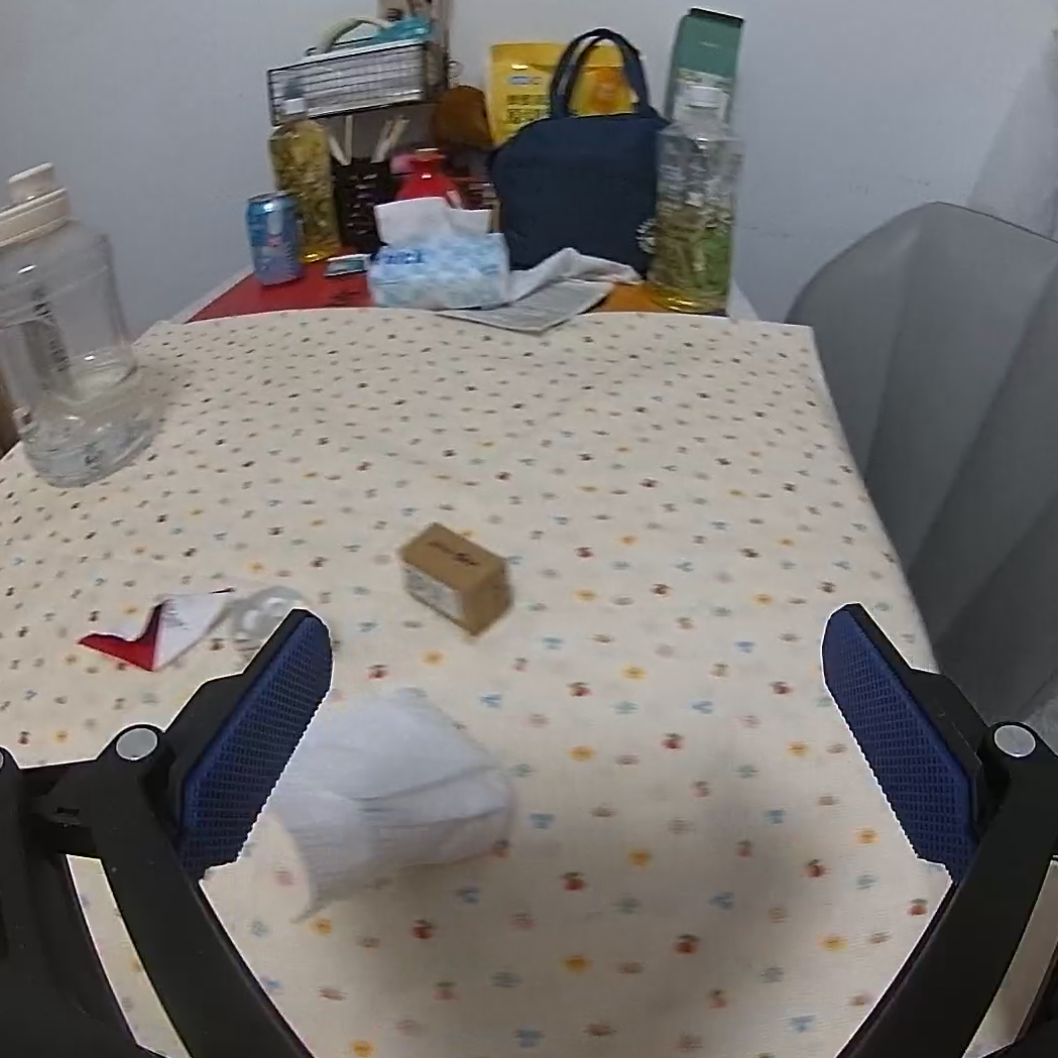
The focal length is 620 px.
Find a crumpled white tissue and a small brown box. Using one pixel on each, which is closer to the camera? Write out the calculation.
Crumpled white tissue: at (393, 789), depth ≈ 17.1 cm
Small brown box: at (456, 579), depth ≈ 26.4 cm
Depths: 17.1 < 26.4
Closer: crumpled white tissue
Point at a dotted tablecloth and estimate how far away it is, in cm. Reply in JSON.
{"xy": [625, 451], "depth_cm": 40.7}
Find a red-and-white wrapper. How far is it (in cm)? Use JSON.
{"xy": [156, 632], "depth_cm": 24.9}
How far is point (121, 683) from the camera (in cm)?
22.7
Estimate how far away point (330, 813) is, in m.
0.148
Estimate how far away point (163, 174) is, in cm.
92.9
